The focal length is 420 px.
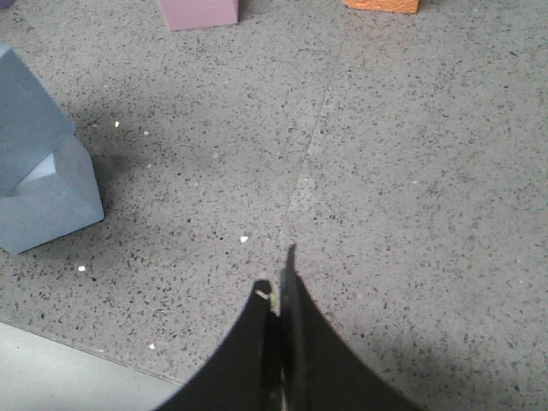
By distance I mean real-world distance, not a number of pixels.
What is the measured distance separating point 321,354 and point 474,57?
0.301m

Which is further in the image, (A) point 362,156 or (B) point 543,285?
(A) point 362,156

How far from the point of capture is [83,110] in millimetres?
331

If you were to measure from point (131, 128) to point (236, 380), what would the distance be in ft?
0.911

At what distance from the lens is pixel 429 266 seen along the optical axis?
239 millimetres

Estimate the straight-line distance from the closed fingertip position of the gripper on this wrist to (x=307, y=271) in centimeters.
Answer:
13.1

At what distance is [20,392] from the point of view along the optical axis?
23.2 centimetres

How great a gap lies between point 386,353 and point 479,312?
54 millimetres

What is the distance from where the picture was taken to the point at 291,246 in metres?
0.240

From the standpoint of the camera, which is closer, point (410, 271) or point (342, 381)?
point (342, 381)

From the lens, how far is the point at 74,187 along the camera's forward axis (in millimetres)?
248

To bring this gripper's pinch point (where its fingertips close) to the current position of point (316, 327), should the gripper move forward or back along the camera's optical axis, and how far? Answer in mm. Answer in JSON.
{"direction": "back", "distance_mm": 31}

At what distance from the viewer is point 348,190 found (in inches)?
10.58

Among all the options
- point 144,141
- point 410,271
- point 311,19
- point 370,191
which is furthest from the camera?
point 311,19

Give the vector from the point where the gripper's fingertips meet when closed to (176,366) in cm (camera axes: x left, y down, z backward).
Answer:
(5.4, 6.0, -11.2)

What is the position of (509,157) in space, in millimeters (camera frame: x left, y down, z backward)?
(-149, -24, -267)

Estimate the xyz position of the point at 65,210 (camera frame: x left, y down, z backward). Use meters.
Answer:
(0.124, 0.009, -0.257)

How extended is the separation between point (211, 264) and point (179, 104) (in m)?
0.134

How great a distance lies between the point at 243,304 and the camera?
0.791 feet

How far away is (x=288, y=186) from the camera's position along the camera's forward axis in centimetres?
27.5

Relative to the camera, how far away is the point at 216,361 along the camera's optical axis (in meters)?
0.076

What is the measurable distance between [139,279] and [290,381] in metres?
0.188

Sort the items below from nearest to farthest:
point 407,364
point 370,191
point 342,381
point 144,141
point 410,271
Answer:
point 342,381, point 407,364, point 410,271, point 370,191, point 144,141

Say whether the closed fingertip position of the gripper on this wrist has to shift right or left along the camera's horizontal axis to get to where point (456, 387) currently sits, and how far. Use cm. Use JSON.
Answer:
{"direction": "right", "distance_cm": 8.8}

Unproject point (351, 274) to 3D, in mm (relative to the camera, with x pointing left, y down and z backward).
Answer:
(-46, 45, -242)

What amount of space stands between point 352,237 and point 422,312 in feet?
0.183

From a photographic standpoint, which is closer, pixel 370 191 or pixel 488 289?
pixel 488 289
